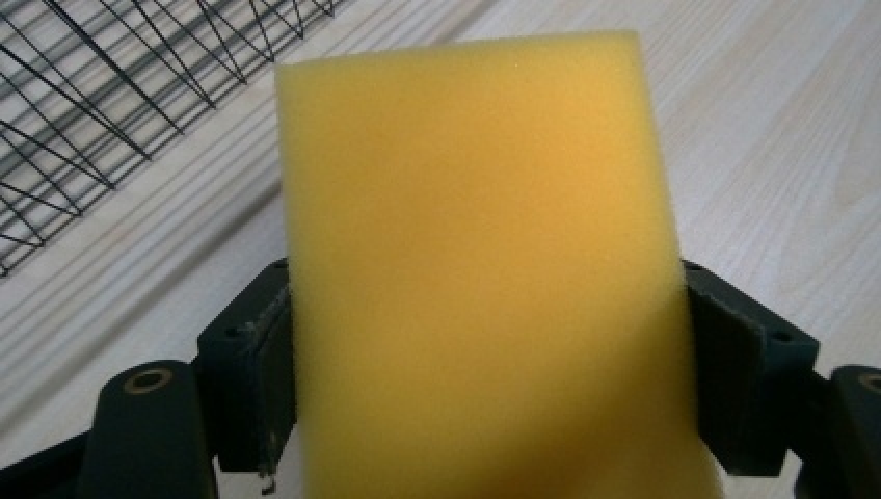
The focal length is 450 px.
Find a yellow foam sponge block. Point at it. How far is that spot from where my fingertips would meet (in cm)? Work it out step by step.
Where the fingertips would meet: pixel (479, 279), depth: about 11.4 cm
Yellow foam sponge block: pixel (483, 271), depth: about 7.6 cm
Ahead = object depth - fingertip depth = 7.6 - 11.4 = -3.8 cm
Right of the fingertips: about -0.2 cm
Down from the fingertips: about -0.4 cm
Total distance = sqrt(ahead^2 + right^2 + down^2) = sqrt((-3.8)^2 + (-0.2)^2 + (-0.4)^2) = 3.8 cm
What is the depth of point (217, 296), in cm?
14.2
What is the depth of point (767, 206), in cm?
16.4
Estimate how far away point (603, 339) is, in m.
0.076
